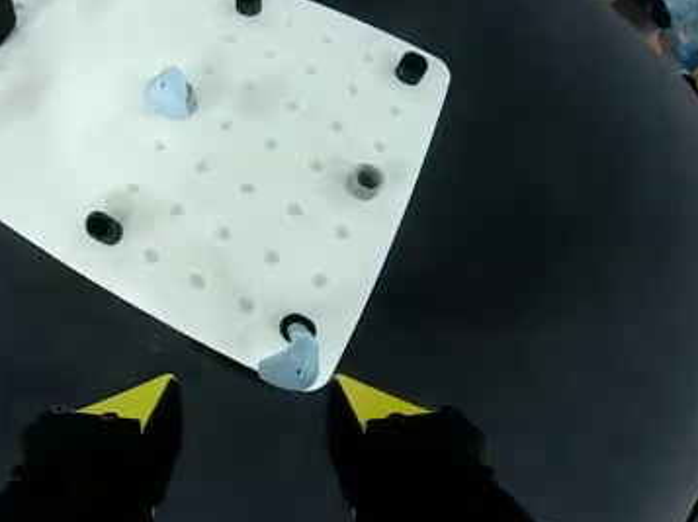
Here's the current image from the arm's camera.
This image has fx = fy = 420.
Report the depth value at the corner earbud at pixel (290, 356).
Looks like 118 millimetres.
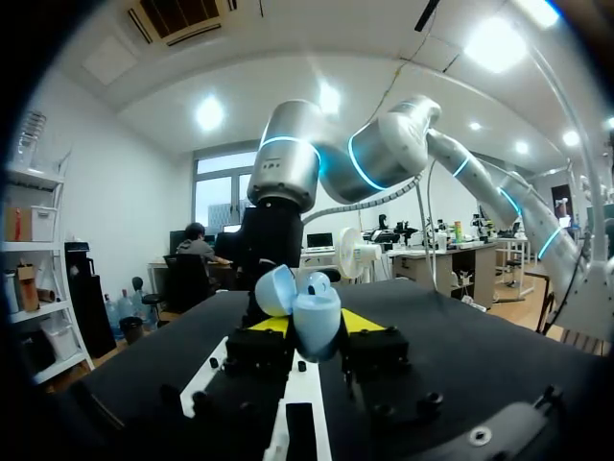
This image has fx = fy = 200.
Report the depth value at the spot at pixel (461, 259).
Looks like 1511 millimetres.
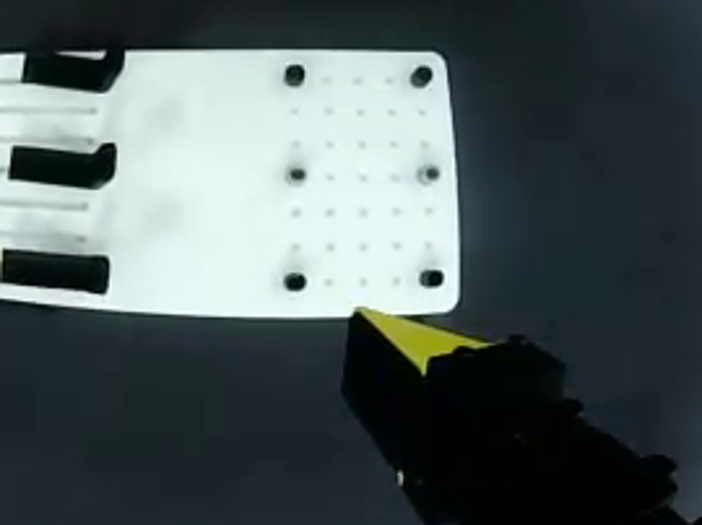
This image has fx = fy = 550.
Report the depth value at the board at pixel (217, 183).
Looks like 305 millimetres.
